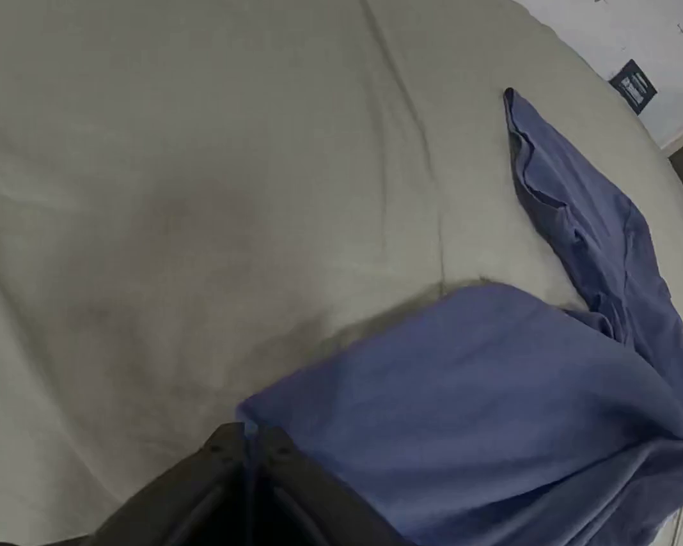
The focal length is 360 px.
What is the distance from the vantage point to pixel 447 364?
168 millimetres

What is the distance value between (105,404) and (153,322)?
0.036 metres

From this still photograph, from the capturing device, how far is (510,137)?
0.929 feet

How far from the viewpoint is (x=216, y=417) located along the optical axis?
0.121m

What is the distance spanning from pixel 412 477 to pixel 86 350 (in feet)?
0.478

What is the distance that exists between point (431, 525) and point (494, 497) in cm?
3.9

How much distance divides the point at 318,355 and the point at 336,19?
25.1 cm

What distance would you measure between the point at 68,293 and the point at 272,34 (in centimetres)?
20.2

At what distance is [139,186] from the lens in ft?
0.443

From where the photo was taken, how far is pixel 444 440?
0.516ft

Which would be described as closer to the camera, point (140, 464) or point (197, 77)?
point (140, 464)

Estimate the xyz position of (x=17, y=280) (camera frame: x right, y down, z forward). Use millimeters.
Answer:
(-123, 3, 100)

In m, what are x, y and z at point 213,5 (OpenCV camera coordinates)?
(-0.076, -0.187, 0.196)

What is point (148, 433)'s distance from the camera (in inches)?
4.25

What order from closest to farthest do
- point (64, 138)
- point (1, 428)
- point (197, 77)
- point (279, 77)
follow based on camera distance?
point (1, 428), point (64, 138), point (197, 77), point (279, 77)

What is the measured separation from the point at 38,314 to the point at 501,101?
0.381 meters

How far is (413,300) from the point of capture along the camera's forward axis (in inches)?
6.94

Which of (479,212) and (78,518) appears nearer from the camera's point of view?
(78,518)

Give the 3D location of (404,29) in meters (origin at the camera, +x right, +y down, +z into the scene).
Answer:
(0.069, -0.217, 0.283)

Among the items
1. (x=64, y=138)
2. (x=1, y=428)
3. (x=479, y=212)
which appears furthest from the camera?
(x=479, y=212)

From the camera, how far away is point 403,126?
0.719 feet

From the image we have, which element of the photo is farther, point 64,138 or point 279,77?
point 279,77

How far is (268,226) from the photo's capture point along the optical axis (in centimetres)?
15.5
